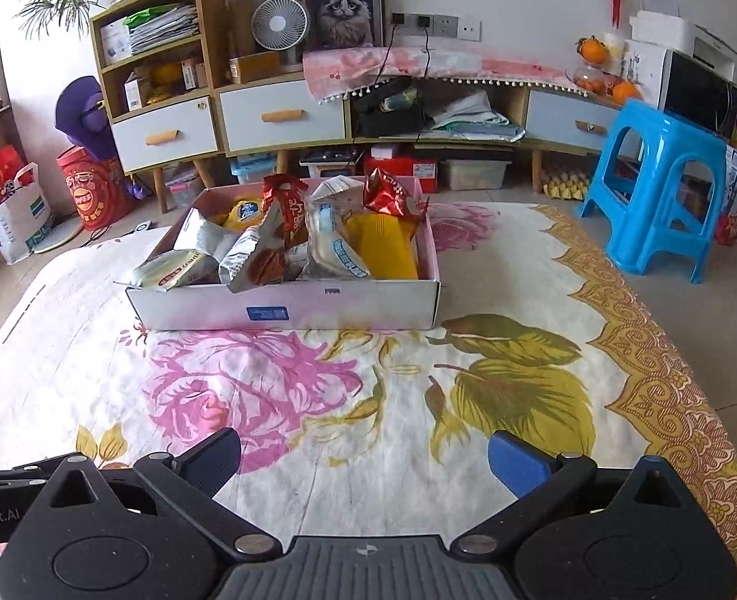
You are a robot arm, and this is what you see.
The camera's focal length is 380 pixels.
* **depth at point [414, 305]:** 10.7 in
* **point [238, 147] vs point [487, 437] depth delta:** 33.5 in
* **point [170, 486] camera depth:** 2.7 in
